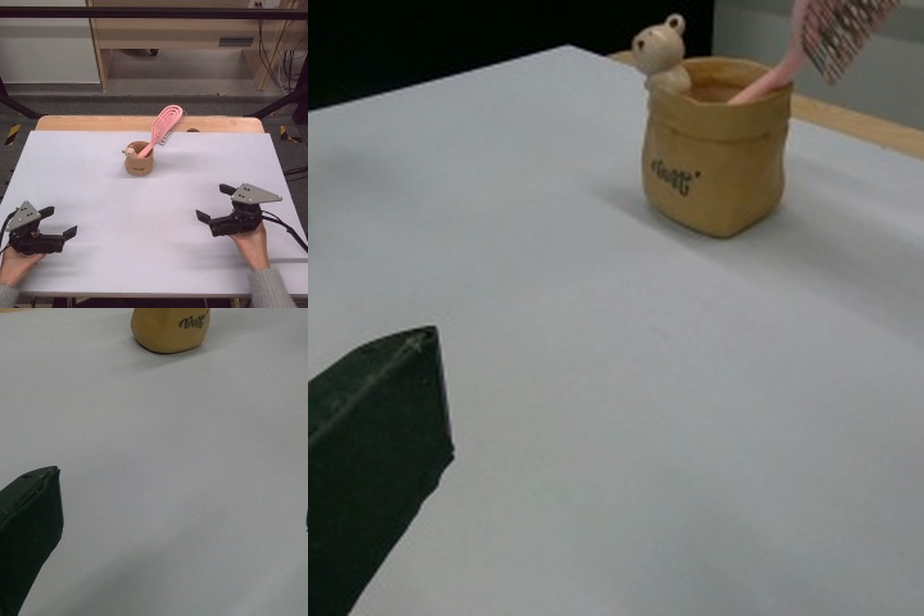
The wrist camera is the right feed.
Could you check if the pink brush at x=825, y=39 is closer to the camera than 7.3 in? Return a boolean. false
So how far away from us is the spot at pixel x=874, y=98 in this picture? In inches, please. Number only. 53.3
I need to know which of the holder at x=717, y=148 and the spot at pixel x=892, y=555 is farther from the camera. holder at x=717, y=148
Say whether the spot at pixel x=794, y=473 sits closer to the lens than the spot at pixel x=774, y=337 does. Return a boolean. true
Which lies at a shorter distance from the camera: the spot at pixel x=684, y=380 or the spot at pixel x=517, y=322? spot at pixel x=684, y=380
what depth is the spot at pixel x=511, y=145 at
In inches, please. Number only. 17.2
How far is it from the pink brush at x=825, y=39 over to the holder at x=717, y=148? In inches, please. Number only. 2.7
